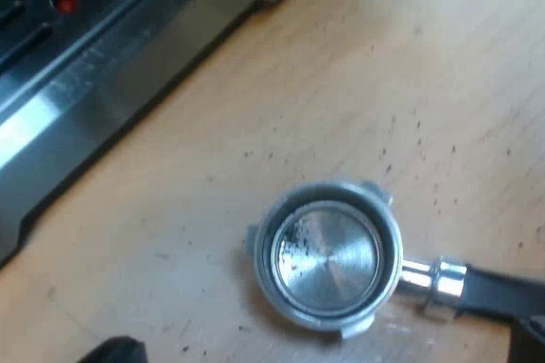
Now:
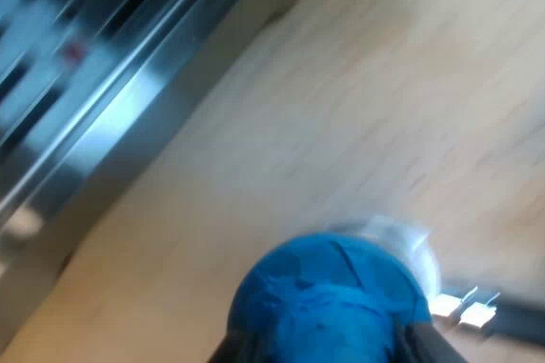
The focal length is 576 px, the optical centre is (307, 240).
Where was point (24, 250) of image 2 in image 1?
out of view
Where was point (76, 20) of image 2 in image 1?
out of view
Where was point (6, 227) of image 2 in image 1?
out of view
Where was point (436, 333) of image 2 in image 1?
on the gripper
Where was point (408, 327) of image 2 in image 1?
on the gripper
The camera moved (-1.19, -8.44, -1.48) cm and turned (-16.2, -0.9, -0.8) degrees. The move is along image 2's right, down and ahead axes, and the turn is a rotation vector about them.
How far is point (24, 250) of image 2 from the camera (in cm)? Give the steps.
Same point in image 1: out of view, so can't triangulate
Depth by eye: about 21.5 cm
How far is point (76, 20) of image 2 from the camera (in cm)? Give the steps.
Same point in image 1: out of view, so can't triangulate
Depth by eye: about 22.0 cm
